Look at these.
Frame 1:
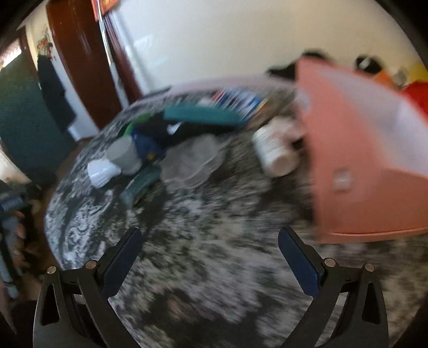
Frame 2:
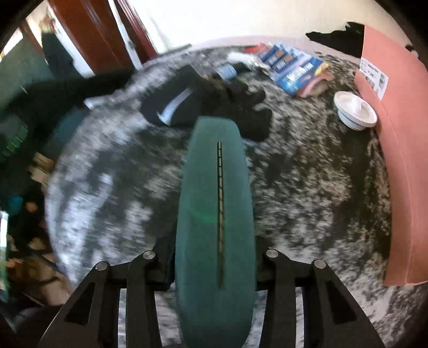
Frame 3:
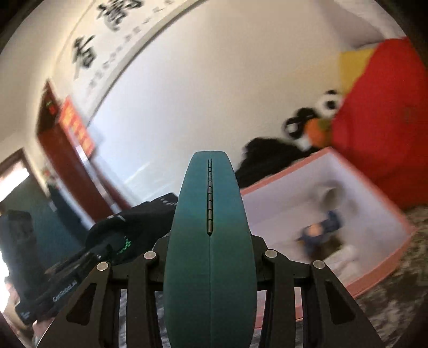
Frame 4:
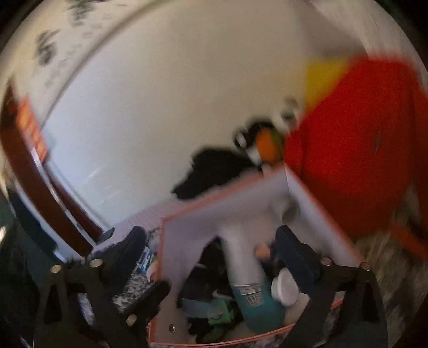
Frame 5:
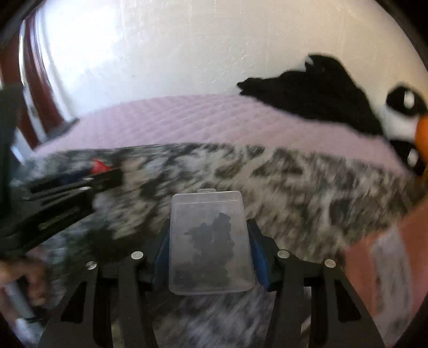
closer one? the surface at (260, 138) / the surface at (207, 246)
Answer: When the surface at (260, 138) and the surface at (207, 246) are compared by distance to the camera, the closer is the surface at (207, 246).
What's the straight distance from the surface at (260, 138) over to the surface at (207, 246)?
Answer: distance from the surface at (260, 138) to the surface at (207, 246) is roughly 157 millimeters
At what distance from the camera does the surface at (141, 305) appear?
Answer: The distance between the lens and the surface at (141, 305) is 45 millimeters.
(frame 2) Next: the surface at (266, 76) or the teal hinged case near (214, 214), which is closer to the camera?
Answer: For the surface at (266, 76) versus the teal hinged case near (214, 214), closer to the camera is the teal hinged case near (214, 214).
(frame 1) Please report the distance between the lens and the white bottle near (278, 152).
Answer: The distance from the camera to the white bottle near (278, 152) comes out to 195 millimeters.
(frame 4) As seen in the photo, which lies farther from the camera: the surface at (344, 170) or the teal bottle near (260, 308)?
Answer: Measured from the camera, the farther of the surface at (344, 170) and the teal bottle near (260, 308) is the surface at (344, 170).
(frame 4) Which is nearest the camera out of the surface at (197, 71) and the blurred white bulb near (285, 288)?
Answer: Of the surface at (197, 71) and the blurred white bulb near (285, 288), the camera is closer to the blurred white bulb near (285, 288).
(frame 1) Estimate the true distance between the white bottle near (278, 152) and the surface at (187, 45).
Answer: The distance from the white bottle near (278, 152) to the surface at (187, 45) is 760 millimeters.
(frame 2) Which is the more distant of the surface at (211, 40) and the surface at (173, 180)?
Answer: Ranking the surface at (211, 40) and the surface at (173, 180) by depth, the farther comes out as the surface at (211, 40).
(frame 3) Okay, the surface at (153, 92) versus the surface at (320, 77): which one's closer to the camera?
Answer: In the depth comparison of the surface at (153, 92) and the surface at (320, 77), the closer one is the surface at (320, 77).
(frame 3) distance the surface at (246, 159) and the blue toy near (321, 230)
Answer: Between the surface at (246, 159) and the blue toy near (321, 230), the distance is 534 millimeters.
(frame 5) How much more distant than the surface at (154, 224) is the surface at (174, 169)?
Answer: Measured from the camera, the surface at (174, 169) sits behind the surface at (154, 224) by 38 millimeters.
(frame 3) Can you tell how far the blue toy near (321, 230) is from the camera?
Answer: The blue toy near (321, 230) has a depth from the camera of 274 millimeters.
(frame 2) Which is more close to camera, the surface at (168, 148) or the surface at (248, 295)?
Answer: In the comparison between the surface at (168, 148) and the surface at (248, 295), the closer to the camera is the surface at (248, 295).
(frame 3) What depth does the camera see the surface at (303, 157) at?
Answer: The surface at (303, 157) sits 609 millimeters from the camera.
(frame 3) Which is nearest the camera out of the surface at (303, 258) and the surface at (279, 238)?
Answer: Of the surface at (303, 258) and the surface at (279, 238), the shallower in depth is the surface at (303, 258).
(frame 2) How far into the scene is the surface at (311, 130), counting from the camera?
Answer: As far as I can tell, the surface at (311, 130) is 163 millimeters from the camera.
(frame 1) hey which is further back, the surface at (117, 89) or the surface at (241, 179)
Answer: Between the surface at (117, 89) and the surface at (241, 179), the more distant from the lens is the surface at (117, 89).
